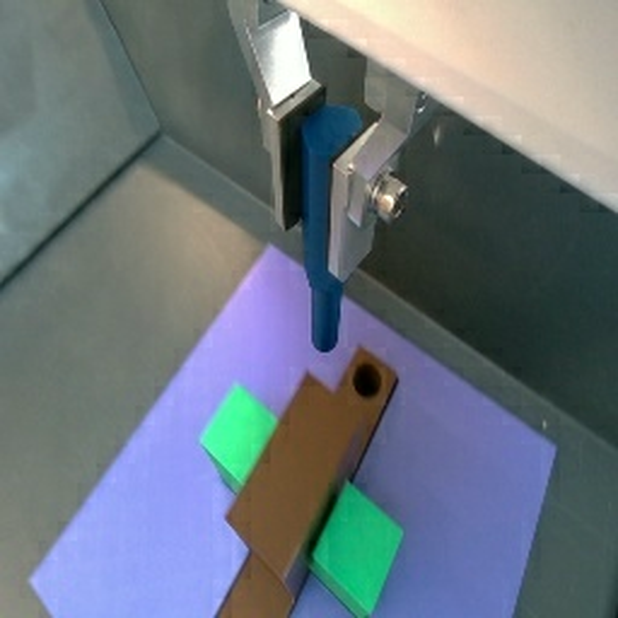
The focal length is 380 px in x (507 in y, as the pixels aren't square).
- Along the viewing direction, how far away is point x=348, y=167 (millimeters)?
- Maybe 112 millimeters.
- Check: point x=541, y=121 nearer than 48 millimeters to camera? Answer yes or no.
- No
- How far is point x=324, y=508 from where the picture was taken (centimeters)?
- Its depth is about 16.3 centimeters.
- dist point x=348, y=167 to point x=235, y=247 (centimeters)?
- Looks like 28.4 centimeters.
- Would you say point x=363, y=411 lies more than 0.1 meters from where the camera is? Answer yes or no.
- Yes
